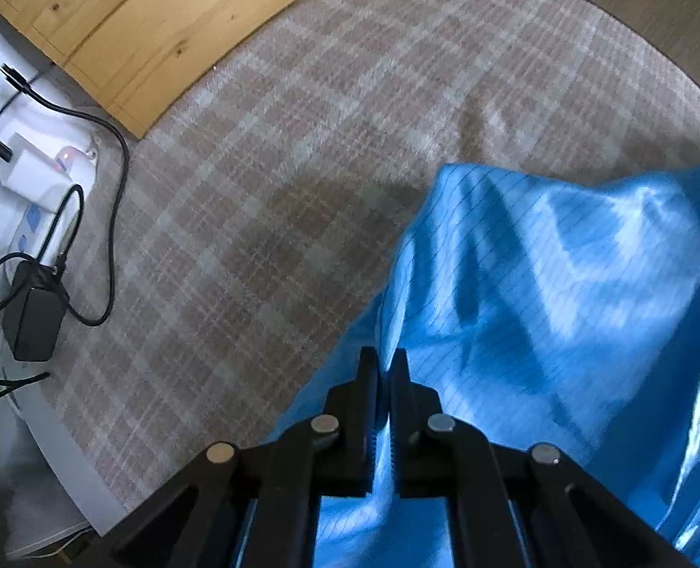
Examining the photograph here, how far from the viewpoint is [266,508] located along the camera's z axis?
0.156 ft

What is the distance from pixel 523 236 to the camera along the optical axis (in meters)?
0.114

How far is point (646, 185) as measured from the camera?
0.383 ft

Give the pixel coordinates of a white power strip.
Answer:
[43, 166]

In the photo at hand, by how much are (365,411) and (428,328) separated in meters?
0.049

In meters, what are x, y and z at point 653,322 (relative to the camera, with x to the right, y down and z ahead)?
(0.149, 0.022, 0.117)

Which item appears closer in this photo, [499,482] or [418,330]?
[499,482]

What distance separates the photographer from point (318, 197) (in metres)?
0.180

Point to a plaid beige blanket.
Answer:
(327, 149)

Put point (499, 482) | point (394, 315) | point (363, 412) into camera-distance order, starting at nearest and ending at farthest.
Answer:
point (499, 482) < point (363, 412) < point (394, 315)

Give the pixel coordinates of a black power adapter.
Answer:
(32, 320)

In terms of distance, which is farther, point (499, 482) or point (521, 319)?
point (521, 319)

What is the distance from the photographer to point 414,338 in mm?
119

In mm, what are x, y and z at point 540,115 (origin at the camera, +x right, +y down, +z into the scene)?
(115, -103, 165)

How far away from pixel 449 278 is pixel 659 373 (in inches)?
5.04

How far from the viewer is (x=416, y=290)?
0.384 feet

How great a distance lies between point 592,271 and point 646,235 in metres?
0.046

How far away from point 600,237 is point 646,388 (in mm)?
83

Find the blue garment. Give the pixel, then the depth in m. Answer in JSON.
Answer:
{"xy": [576, 298], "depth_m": 0.117}

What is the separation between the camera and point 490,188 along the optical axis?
4.75 inches

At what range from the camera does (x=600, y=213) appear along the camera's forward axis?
11.2 cm
